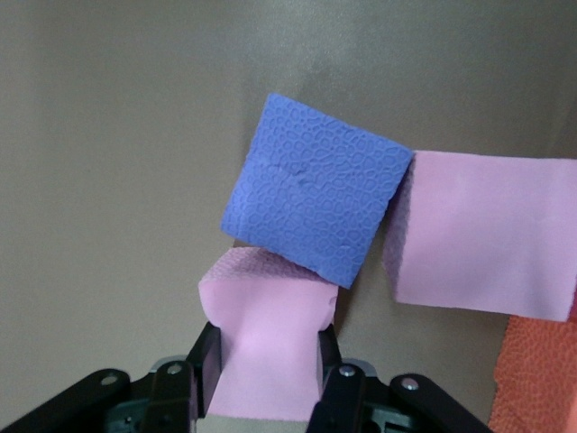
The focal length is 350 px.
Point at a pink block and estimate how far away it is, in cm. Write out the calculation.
Location: (481, 234)
Edges: (477, 308), (486, 156)
Span in the image = √((486 - 477)² + (308 - 156)²) = 152 px
Physical span ≈ 5.6 cm
Depth = focal length · physical span / span in the image = 350 · 5.6 / 152 = 12.9 cm
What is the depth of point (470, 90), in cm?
17.4
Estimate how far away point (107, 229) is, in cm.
21.7
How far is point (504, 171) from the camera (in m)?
0.122
